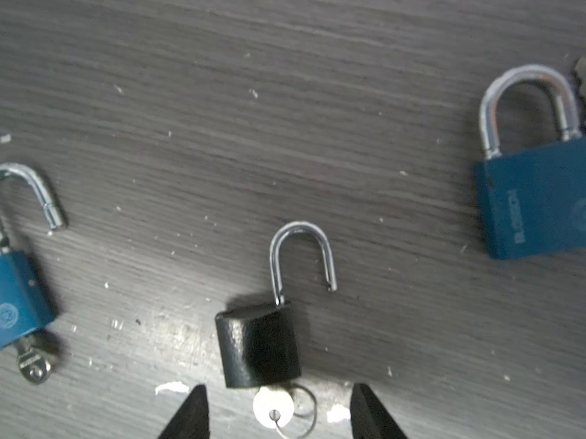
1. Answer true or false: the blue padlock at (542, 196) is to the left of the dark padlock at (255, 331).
false
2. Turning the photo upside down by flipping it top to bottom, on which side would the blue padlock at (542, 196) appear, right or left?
right
